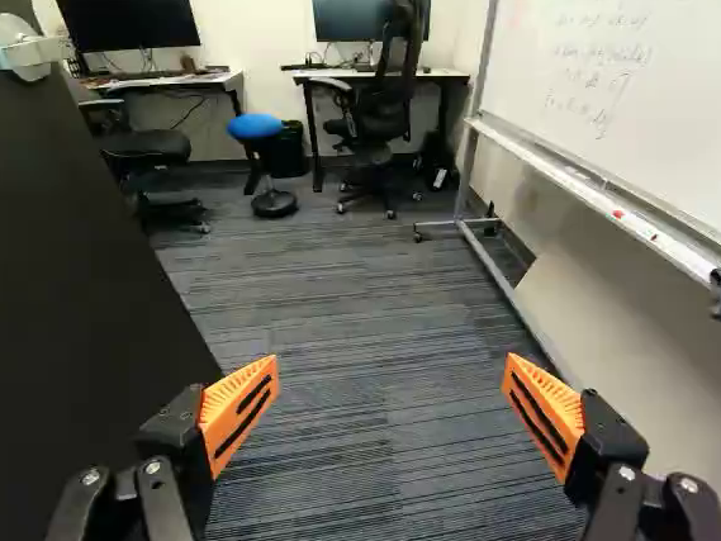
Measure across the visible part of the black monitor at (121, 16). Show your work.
Actual span ≈ 81.8 cm
Edges: (64, 20), (191, 12)
Span in the image = √((191 − 64)² + (20 − 12)²) = 127 px
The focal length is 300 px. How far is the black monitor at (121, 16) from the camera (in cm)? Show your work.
Depth = focal length × actual span / span in the image = 300 × 81.8 / 127 = 193.2 cm
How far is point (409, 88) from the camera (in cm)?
179.0
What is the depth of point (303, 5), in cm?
214.0
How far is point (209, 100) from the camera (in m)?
2.488
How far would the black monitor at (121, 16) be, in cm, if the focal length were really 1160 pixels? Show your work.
Depth = focal length × actual span / span in the image = 1160 × 81.8 / 127 = 747.1 cm
